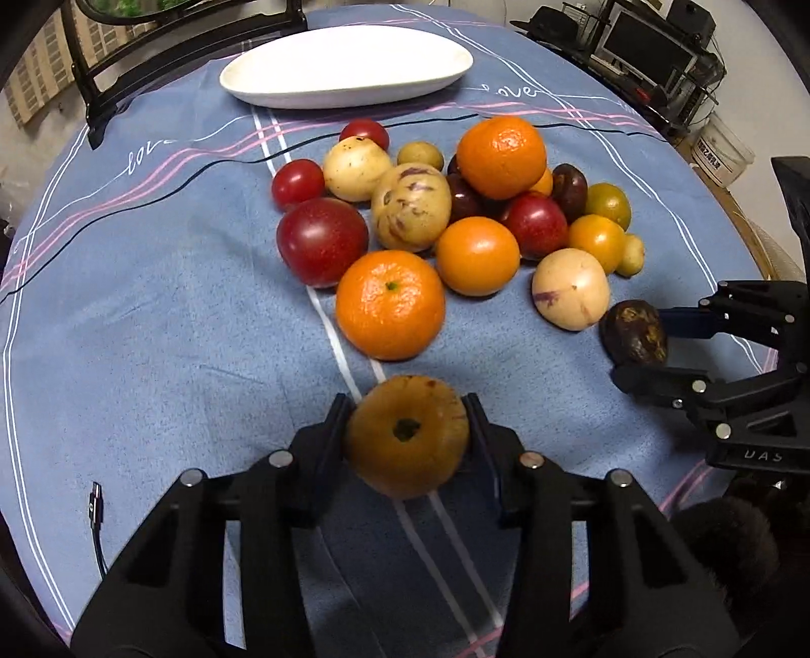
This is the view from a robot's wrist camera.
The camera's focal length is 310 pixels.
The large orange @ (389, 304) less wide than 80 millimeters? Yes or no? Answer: Yes.
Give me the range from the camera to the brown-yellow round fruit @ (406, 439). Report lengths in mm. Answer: About 94 millimeters.
